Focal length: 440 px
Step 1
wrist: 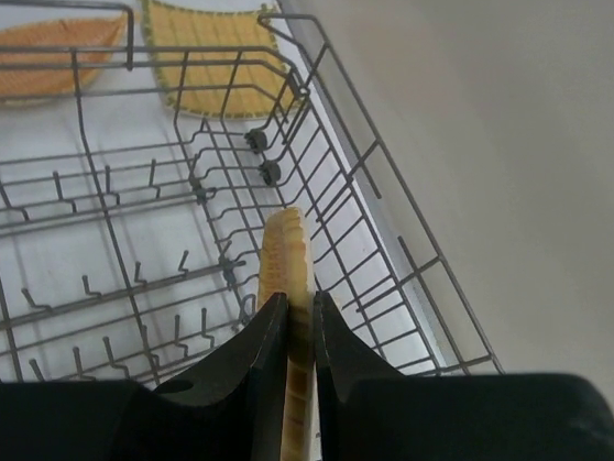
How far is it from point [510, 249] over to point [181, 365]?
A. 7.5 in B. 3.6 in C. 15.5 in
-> C
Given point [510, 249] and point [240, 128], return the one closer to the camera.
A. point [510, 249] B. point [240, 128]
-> A
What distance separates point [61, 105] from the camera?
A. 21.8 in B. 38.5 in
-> A
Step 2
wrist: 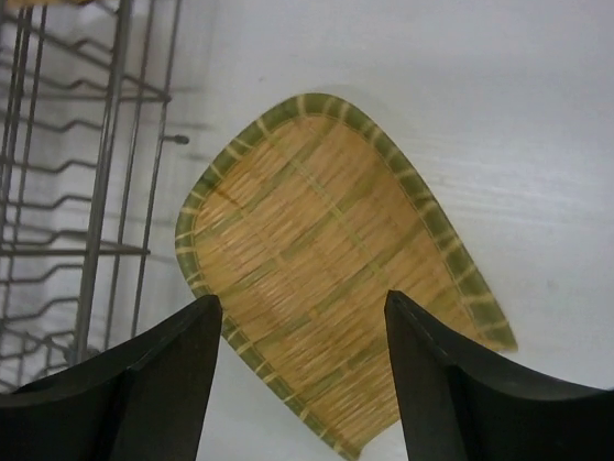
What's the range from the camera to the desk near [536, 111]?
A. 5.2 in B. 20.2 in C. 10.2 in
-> C
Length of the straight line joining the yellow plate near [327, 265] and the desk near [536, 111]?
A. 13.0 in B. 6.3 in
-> B
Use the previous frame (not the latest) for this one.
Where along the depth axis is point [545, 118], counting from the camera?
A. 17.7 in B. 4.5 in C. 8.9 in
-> A
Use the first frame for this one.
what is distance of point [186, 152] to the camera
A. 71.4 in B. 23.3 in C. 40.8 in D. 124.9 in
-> B
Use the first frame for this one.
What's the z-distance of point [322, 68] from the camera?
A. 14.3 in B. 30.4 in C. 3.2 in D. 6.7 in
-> B
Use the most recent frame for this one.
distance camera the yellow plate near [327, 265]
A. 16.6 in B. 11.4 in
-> B
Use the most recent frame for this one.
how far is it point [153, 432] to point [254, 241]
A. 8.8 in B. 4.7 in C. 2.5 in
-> A
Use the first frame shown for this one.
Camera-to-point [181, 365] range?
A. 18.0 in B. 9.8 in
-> A
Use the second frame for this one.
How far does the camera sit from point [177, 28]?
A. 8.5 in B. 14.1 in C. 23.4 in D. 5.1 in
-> B
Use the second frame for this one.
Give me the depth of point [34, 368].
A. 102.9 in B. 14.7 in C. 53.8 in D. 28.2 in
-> B
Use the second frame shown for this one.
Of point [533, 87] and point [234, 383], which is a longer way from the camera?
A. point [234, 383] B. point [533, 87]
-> A
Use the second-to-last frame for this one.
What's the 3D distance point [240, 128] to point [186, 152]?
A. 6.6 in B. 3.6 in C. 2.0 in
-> B
